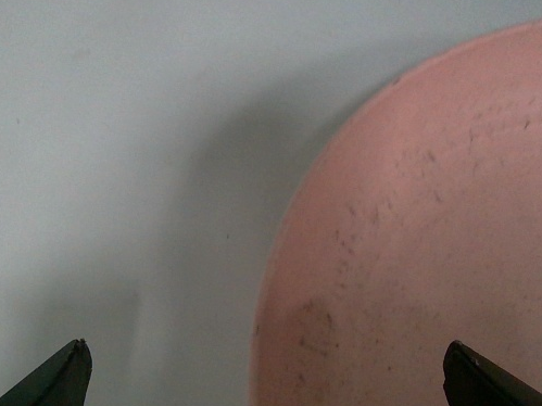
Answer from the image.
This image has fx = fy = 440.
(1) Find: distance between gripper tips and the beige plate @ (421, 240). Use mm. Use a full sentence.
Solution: From the end effector fingertips to the beige plate @ (421, 240) it is 71 millimetres.
